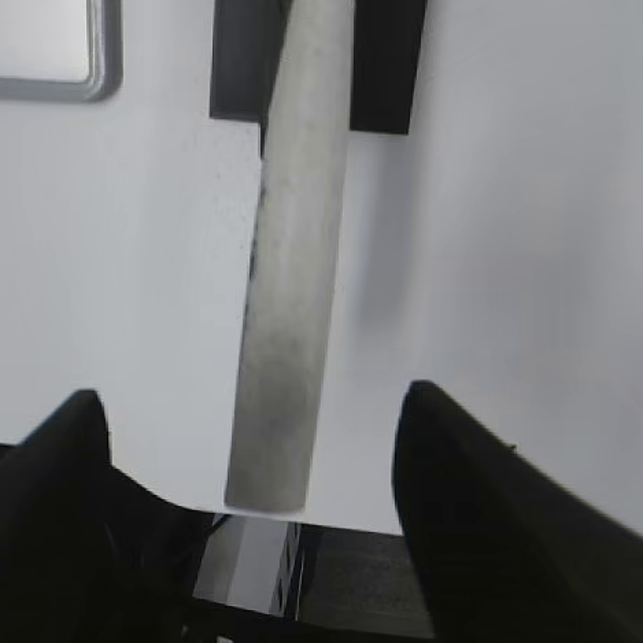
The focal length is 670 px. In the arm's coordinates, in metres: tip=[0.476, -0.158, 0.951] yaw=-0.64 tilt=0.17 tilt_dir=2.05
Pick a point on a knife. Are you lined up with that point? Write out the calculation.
Knife: at (285, 313)
Where the gripper would land: (267, 384)
Error right in the image ≈ 0.004 m
Error up in the image ≈ 0.015 m
Image right, in the arm's axes = (cos(yaw), sin(yaw)) = (cos(-0.64), sin(-0.64)) = (0.802, -0.597)
Image up, in the arm's axes = (-sin(yaw), cos(yaw)) = (0.597, 0.802)
Move = error right * image right + error up * image up = 0.004 * (0.802, -0.597) + 0.015 * (0.597, 0.802) = (0.012, 0.010) m
New position = tip + move = (0.476, -0.158) + (0.012, 0.010) = (0.488, -0.148) m
Length of the move = sqrt(0.012^2 + 0.010^2) = 0.016 m
Lined up (within 0.02 m)? 0.016 < 0.02, so yes
